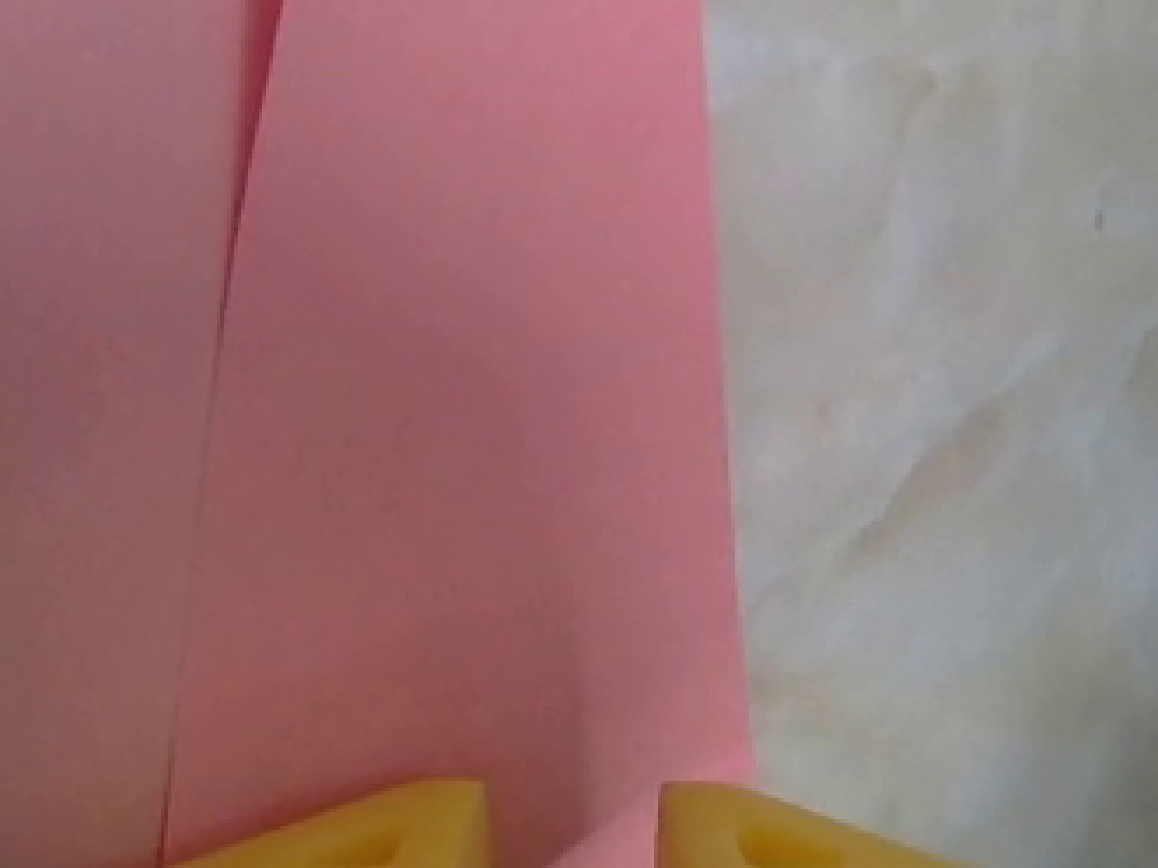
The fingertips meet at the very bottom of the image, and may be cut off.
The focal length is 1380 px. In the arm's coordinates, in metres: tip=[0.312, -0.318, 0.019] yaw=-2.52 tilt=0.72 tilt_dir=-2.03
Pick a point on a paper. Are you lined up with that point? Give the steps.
Paper: at (103, 582)
Where the gripper would land if lowered vertically: (540, 824)
Gap right in the image: about -0.029 m
Gap up in the image: about 0.022 m
Image right, in the arm's axes = (cos(yaw), sin(yaw)) = (cos(-2.52), sin(-2.52)) = (-0.813, -0.582)
Image up, in the arm's axes = (-sin(yaw), cos(yaw)) = (0.582, -0.813)
Move = gap right * image right + gap up * image up = -0.029 * (-0.813, -0.582) + 0.022 * (0.582, -0.813) = (0.036, -0.001) m
New position = tip + move = (0.312, -0.318) + (0.036, -0.001) = (0.348, -0.319) m
Length of the move = sqrt(0.036^2 + (-0.001)^2) = 0.036 m
Lined up (within 0.02 m)? 0.036 >= 0.02, so no
